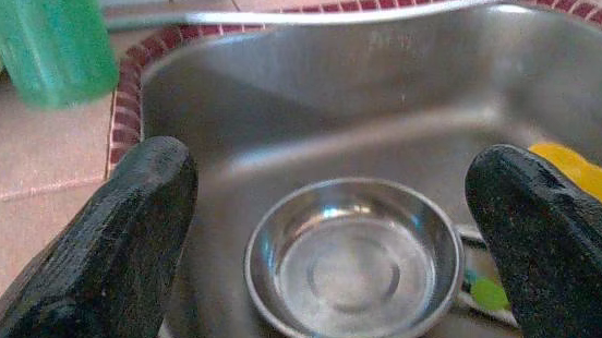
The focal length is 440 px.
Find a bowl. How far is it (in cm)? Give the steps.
Location: (353, 263)
Edge pixels: (244, 266), (462, 266)
Size in the image = 462 - 244 = 218 px
True size: about 16.2 cm
Depth = focal length * true size / size in the image = 440 * 16.2 / 218 = 32.7 cm
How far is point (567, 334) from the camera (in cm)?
7.0
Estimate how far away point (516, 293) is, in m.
0.08
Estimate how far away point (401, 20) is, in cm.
41.6
